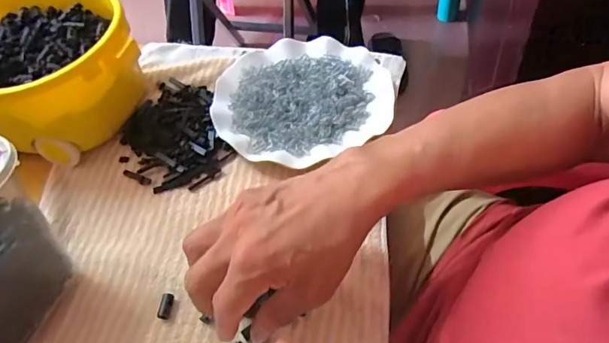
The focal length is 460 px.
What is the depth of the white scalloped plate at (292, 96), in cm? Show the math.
Opposite edges: (211, 102), (395, 101)
Physical size: about 19.3 cm
Apparent size = sqrt((395 - 211)^2 + (102 - 101)^2) = 184 px
Depth = focal length * physical size / apparent size = 460 * 19.3 / 184 = 48.2 cm
